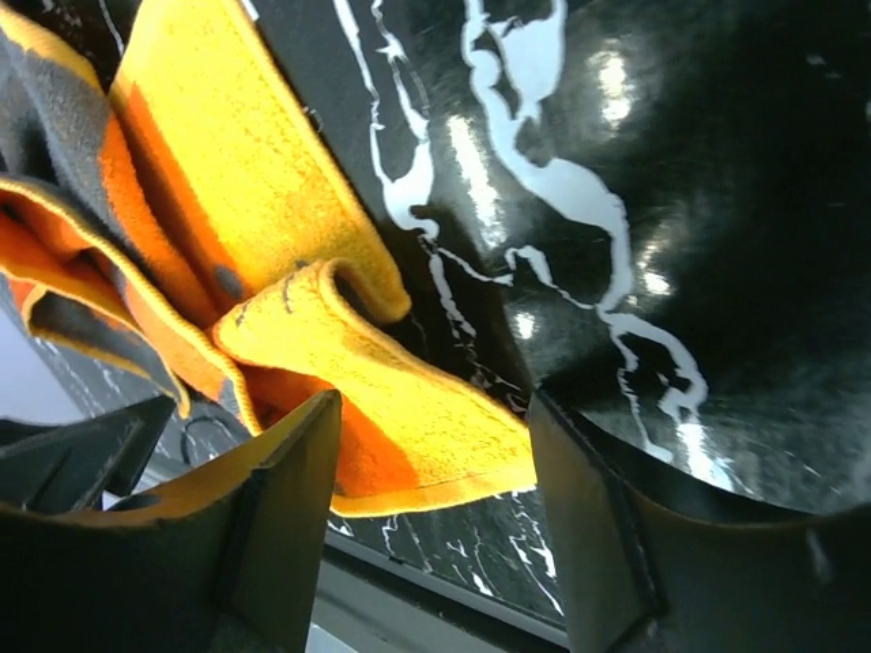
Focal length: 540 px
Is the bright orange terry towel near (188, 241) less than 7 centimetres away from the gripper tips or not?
No

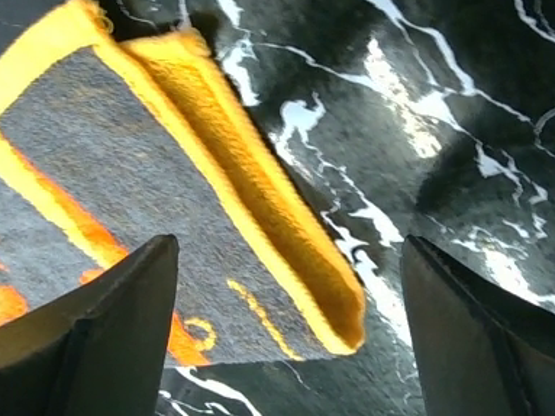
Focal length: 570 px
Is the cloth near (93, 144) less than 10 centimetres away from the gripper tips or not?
Yes

